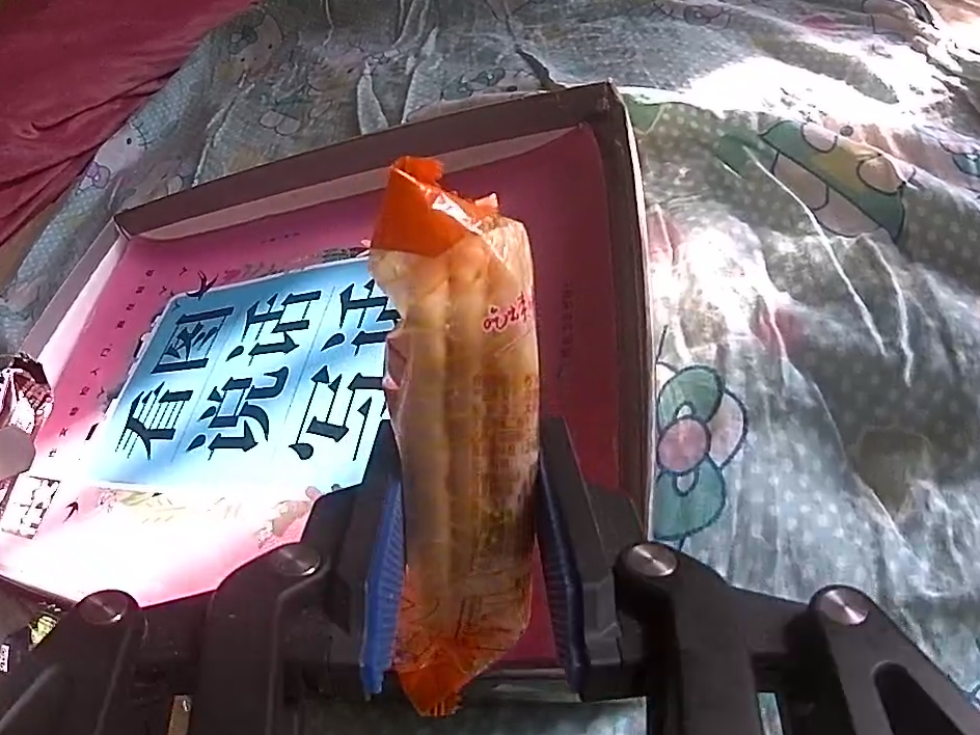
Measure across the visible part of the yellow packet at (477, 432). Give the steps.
Physical span ≈ 2.3 cm
Edge pixels: (398, 437), (536, 429)
Span in the image = √((536 - 398)² + (437 - 429)²) = 138 px
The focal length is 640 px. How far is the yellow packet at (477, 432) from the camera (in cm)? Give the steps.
Distance = focal length × physical span / span in the image = 640 × 2.3 / 138 = 10.7 cm
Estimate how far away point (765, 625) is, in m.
0.067
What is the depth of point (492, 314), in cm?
9.9
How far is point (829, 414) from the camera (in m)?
0.157
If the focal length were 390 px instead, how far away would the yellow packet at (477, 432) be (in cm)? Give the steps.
Distance = focal length × physical span / span in the image = 390 × 2.3 / 138 = 6.5 cm
